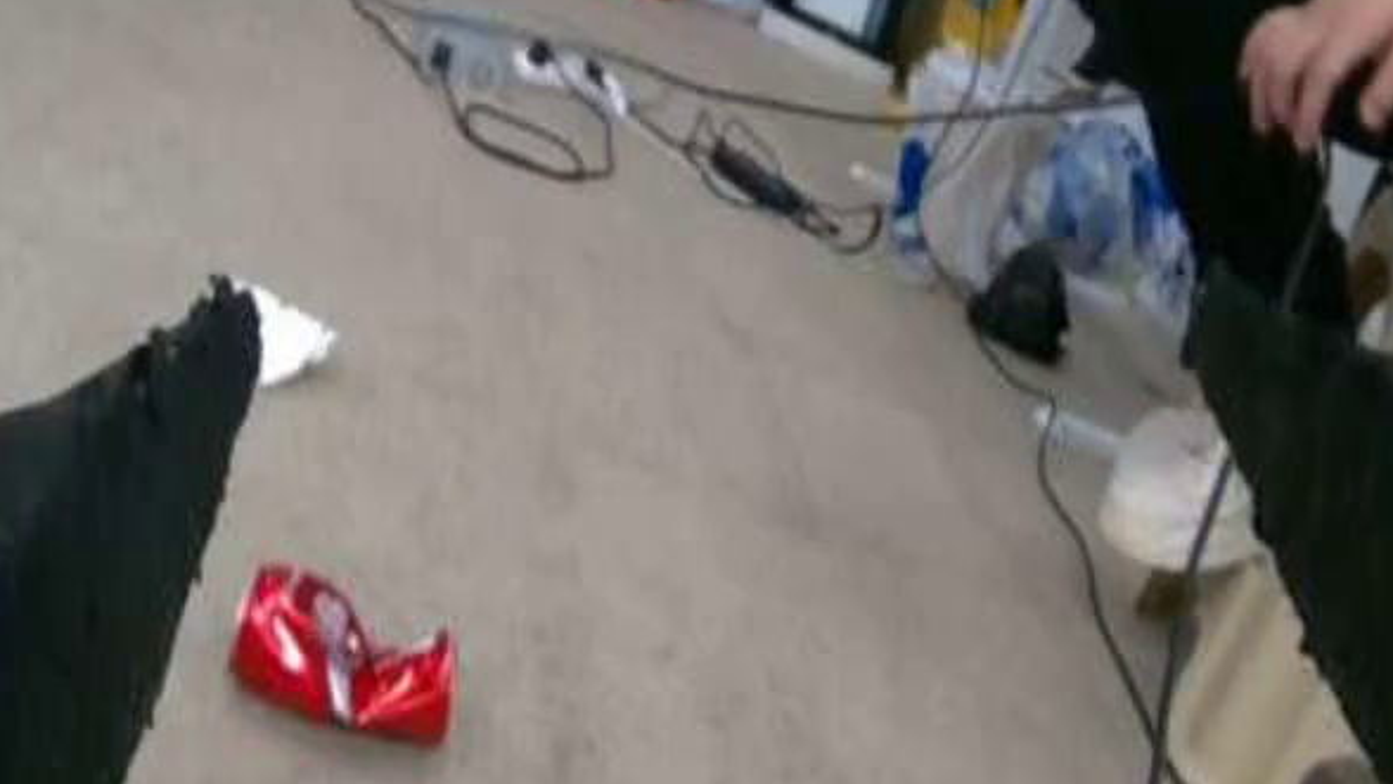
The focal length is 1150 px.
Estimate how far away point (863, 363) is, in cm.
155.3
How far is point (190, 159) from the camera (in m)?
1.208
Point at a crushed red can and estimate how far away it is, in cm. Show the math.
Pixel: (304, 654)
Opposite edges: (243, 616), (452, 706)
Apparent span = sqrt((452 - 243)^2 + (706 - 616)^2) = 228 px
Physical span: about 12.4 cm
Distance from the camera = focal length * physical span / apparent span = 1150 * 12.4 / 228 = 62.5 cm
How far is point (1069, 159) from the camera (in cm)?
243.9
